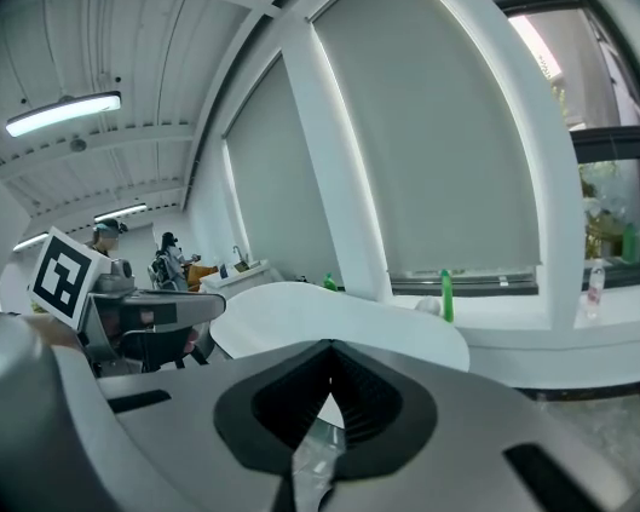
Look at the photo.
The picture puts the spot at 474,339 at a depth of 56.8 centimetres.
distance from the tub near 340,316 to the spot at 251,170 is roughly 162.6 centimetres
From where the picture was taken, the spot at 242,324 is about 107.9 centimetres away.
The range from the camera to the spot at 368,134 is 83.7 centimetres.
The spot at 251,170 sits 171.0 centimetres from the camera.
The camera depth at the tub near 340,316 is 103.8 centimetres.
